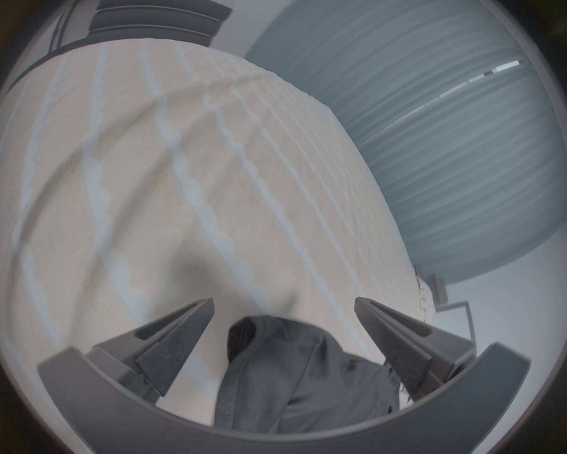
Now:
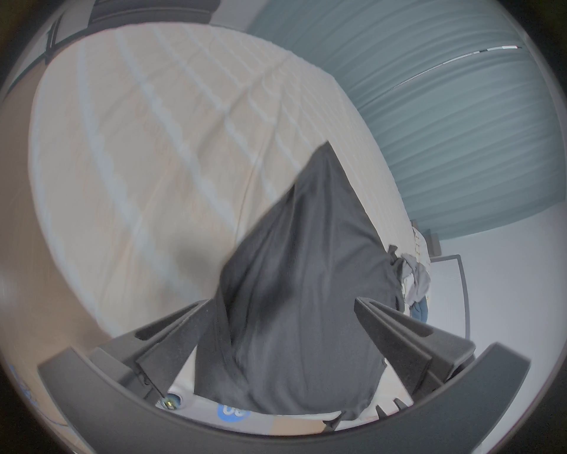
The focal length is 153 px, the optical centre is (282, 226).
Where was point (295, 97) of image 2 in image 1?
[233, 135]
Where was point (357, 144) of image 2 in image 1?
[354, 200]
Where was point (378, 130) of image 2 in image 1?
[379, 168]
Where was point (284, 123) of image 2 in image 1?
[151, 221]
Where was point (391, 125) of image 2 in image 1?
[393, 162]
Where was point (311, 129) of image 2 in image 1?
[249, 206]
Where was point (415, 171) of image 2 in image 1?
[419, 213]
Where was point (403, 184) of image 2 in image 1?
[406, 228]
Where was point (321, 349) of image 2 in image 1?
out of view
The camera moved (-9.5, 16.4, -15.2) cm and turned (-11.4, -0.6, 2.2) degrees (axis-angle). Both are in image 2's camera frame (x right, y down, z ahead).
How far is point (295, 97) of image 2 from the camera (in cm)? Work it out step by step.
In image 1: (233, 135)
Lens distortion: too large to triangulate
Estimated depth: about 29.6 cm
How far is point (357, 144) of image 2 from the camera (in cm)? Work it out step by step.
In image 1: (354, 200)
Lens distortion: too large to triangulate
Estimated depth: about 51.2 cm
